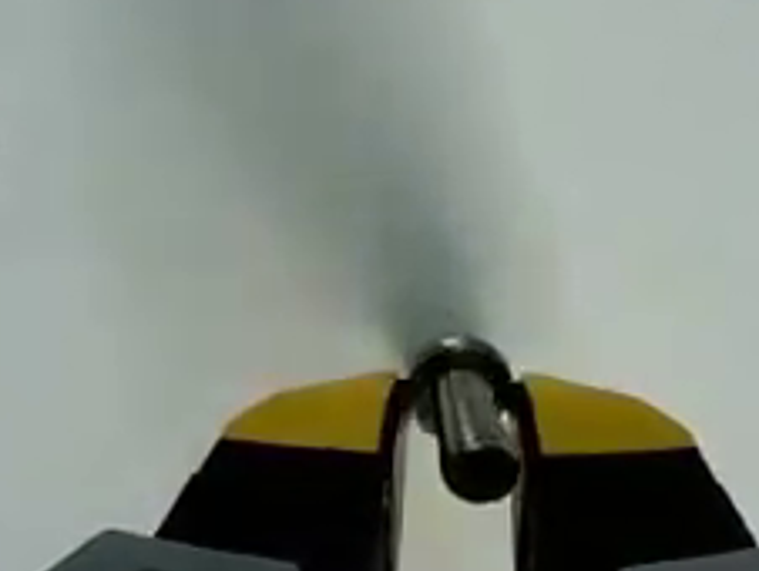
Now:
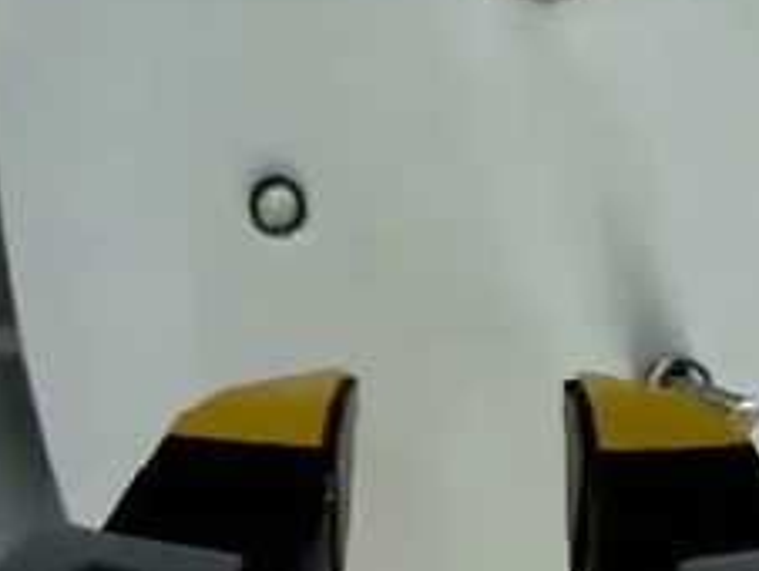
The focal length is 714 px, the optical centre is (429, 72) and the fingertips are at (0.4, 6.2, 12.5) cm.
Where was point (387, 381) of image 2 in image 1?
[95, 346]
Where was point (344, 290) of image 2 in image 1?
[29, 240]
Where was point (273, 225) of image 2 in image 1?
out of view
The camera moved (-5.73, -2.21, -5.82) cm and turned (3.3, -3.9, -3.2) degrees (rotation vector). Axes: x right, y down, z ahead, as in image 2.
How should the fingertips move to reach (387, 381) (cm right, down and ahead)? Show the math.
Match in image 1: (95, 346)
Lens distortion: too large to triangulate
Depth ≈ 19.1 cm
Right of the camera ≈ -1.2 cm
Down from the camera ≈ 8.8 cm
Offset = (right, down, depth) - fingertips = (-1.2, 8.8, 19.1) - (0.4, 6.2, 12.5) = (-1.6, 2.6, 6.6) cm
Between the fingers? no
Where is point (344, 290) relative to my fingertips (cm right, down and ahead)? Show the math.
Match in image 1: (29, 240)
Lens distortion: too large to triangulate
Depth ≈ 20.0 cm
Right of the camera ≈ -2.5 cm
Down from the camera ≈ 6.3 cm
Offset = (right, down, depth) - fingertips = (-2.5, 6.3, 20.0) - (0.4, 6.2, 12.5) = (-2.9, 0.1, 7.5) cm
Between the fingers? no
